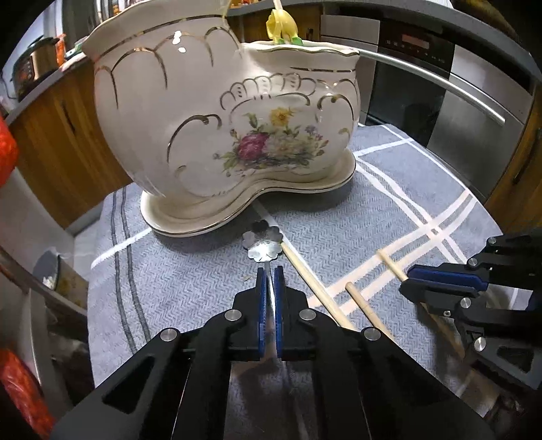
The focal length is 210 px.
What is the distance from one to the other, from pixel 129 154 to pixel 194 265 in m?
0.086

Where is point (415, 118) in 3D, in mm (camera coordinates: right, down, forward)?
(350, -256, 372)

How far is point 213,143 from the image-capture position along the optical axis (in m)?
0.094

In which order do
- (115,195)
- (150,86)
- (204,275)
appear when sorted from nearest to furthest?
(150,86)
(204,275)
(115,195)

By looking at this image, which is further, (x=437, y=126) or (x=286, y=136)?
(x=437, y=126)

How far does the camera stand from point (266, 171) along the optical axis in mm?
140

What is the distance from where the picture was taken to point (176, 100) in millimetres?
69

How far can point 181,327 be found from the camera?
0.360ft

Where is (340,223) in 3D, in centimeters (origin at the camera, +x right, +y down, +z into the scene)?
(5.4, -0.1, 15.7)

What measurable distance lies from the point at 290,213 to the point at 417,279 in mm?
107

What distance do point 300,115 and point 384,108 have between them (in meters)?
0.498

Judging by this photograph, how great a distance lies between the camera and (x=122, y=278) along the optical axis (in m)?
0.128

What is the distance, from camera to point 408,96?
35.3cm

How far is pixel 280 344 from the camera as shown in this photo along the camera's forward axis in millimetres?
69

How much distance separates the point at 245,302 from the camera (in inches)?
3.66

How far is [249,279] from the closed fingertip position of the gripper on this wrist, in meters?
0.014

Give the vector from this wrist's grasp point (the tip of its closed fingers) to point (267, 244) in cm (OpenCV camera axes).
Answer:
(-0.3, -2.0, 1.5)

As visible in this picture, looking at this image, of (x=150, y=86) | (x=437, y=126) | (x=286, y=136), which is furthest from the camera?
(x=437, y=126)

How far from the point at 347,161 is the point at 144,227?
186mm

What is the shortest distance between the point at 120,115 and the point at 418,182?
0.259 metres

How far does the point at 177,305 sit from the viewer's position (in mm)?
118

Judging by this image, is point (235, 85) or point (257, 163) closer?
point (235, 85)

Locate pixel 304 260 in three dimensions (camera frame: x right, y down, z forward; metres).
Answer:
(0.022, 0.025, 0.139)

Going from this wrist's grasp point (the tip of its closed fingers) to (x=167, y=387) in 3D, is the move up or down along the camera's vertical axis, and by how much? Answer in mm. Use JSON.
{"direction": "down", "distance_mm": 18}

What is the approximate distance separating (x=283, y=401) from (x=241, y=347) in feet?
0.184

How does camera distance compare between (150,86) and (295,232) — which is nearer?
(150,86)

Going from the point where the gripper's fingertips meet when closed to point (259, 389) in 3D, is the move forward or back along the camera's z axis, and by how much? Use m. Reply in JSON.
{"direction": "back", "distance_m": 0.043}
